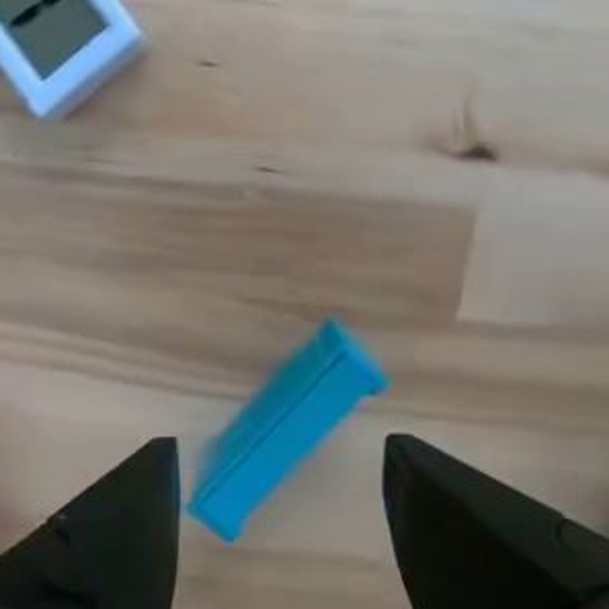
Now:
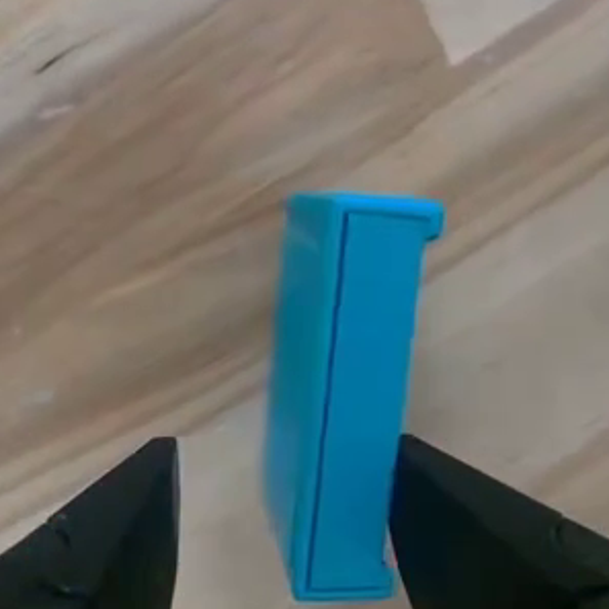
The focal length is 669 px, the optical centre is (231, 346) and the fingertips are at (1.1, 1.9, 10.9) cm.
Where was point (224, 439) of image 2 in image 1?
[210, 410]
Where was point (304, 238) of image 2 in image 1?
[319, 345]
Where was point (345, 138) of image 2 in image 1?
[375, 312]
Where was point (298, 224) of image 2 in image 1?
[321, 337]
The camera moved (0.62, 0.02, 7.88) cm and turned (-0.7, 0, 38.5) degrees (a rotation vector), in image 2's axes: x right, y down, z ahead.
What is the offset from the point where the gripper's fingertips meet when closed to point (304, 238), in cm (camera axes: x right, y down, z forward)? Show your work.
In image 1: (319, 345)
Lens distortion: small
Corrected for the turn = (319, 345) rotated by (0.7, 0, -38.5) degrees = (297, 283)
Shift in y = 283 - 238 = 45 px
Pixels from centre = 283 - 346 = -63 px
Depth = (focal length · move down - pixels from centre · move ahead) / shift = (669 · 0.02 - (-63) · 7.88) / 45 = (13.38 - (-496.44)) / 45 = 509.82 / 45 = 11.3 cm
Right of the camera = (x - centre x) · depth / focal length = (304 - 231) · 11.3 / 669 = 1.2 cm
Down from the camera = (y - centre y) · depth / focal length = (238 - 346) · 11.3 / 669 = -1.8 cm
Offset = (right, down, depth) - fingertips = (1.2, -1.8, 11.3) - (1.1, 1.9, 10.9) = (0.1, -3.7, 0.4) cm
Between the fingers? no
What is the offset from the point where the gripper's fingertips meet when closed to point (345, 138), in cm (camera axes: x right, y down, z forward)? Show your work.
In image 1: (375, 312)
Lens distortion: small
Corrected for the turn = (375, 312) rotated by (0.7, 0, -38.5) degrees = (320, 222)
Shift in y = 222 - 138 = 84 px
Pixels from centre = 222 - 346 = -124 px
Depth = (focal length · move down - pixels from centre · move ahead) / shift = (669 · 0.02 - (-124) · 7.88) / 84 = (13.38 - (-977.12)) / 84 = 990.5 / 84 = 11.8 cm
Right of the camera = (x - centre x) · depth / focal length = (345 - 231) · 11.8 / 669 = 2.0 cm
Down from the camera = (y - centre y) · depth / focal length = (138 - 346) · 11.8 / 669 = -3.7 cm
Offset = (right, down, depth) - fingertips = (2.0, -3.7, 11.8) - (1.1, 1.9, 10.9) = (0.9, -5.6, 0.9) cm
Between the fingers? no
